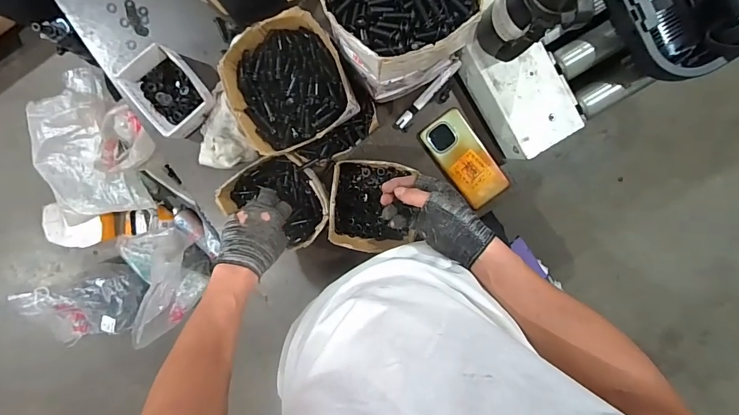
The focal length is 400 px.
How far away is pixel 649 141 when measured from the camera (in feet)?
4.259

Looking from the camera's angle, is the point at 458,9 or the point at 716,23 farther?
the point at 716,23

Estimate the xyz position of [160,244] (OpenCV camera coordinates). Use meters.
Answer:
(-0.646, 0.116, 1.235)

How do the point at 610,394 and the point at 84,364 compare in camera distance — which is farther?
the point at 84,364

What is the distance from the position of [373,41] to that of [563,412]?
0.372 metres

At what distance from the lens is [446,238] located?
49.0 cm

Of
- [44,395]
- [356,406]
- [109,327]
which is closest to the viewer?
[356,406]

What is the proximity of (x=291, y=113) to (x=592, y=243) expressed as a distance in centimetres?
127.3

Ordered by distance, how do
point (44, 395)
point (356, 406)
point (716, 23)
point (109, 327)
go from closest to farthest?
point (356, 406), point (716, 23), point (109, 327), point (44, 395)

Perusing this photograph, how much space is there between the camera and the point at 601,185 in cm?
135.0

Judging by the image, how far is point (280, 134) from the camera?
54.9 centimetres

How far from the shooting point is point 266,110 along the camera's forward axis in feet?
1.781

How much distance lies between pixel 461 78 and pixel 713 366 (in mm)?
1523

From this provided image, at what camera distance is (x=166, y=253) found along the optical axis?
1.181 m

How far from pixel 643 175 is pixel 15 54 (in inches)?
82.11

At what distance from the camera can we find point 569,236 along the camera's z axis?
1.406m

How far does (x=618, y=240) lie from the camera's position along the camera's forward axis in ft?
4.488

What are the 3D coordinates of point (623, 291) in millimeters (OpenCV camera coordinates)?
(921, 305, 1428)

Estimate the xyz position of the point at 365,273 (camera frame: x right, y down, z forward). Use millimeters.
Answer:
(-5, 84, 505)

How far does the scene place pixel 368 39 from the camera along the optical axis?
41.5 cm

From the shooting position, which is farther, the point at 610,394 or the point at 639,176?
the point at 639,176

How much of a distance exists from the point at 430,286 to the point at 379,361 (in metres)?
0.123

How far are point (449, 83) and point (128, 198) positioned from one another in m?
1.047
